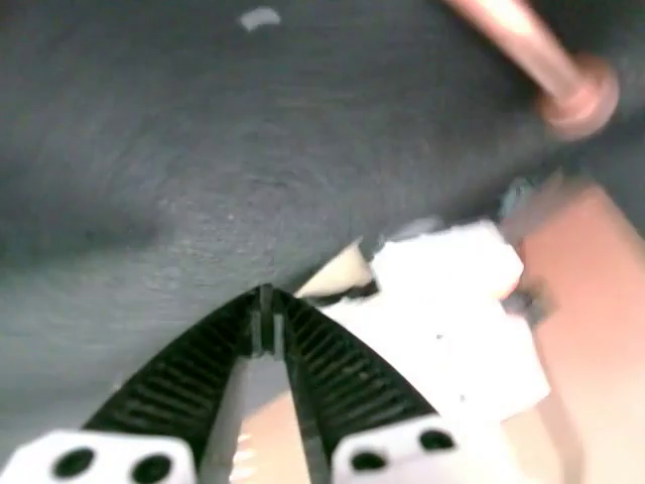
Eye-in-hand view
Q: Which is farther out, pixel [126, 403] or pixel [237, 59]?
A: pixel [237, 59]
Q: Depth estimate for pixel [146, 418], please. [inches] Round it.
A: 3
Q: For my depth test, please say which of pixel [420, 462] and pixel [422, 82] is the farther object.
A: pixel [422, 82]
Q: Find the distance between pixel [422, 82] and pixel [126, 403]. [inches] Round it.
A: 5
